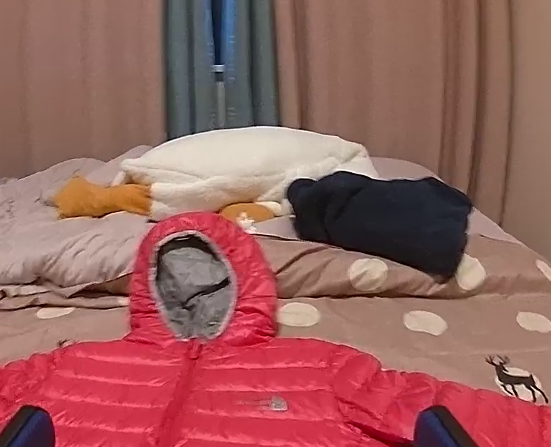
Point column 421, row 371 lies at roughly 49.4 centimetres from the camera.
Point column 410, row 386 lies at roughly 42.5 centimetres from the camera.
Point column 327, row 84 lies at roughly 140.3 centimetres from the camera.
